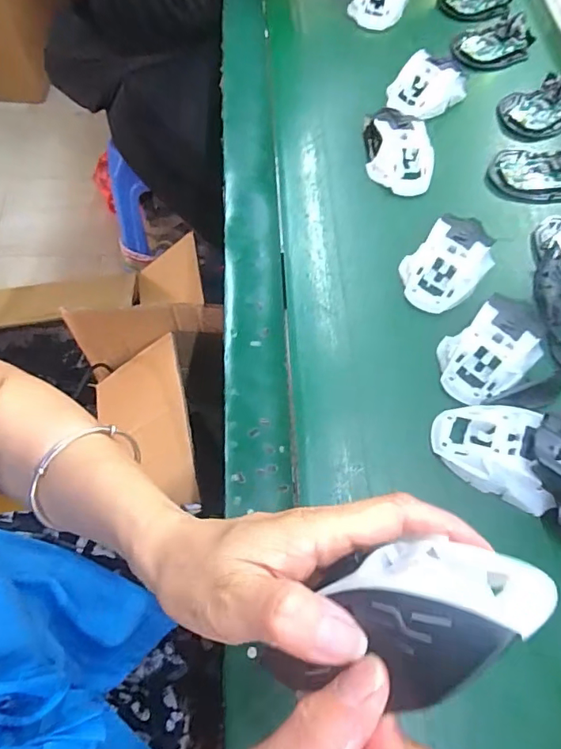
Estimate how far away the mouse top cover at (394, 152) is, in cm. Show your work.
Endpoints: (398, 112), (398, 196)
True span ≈ 8.7 cm
Span in the image = 196 - 112 = 84 px
Focal length ≈ 490 px
Depth = focal length · true span / span in the image = 490 · 8.7 / 84 = 50.8 cm
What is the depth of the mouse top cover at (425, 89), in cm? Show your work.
Endpoints: (399, 72), (463, 100)
True span ≈ 8.0 cm
Span in the image = √((463 - 399)² + (100 - 72)²) = 70 px
Depth = focal length · true span / span in the image = 490 · 8.0 / 70 = 56.0 cm
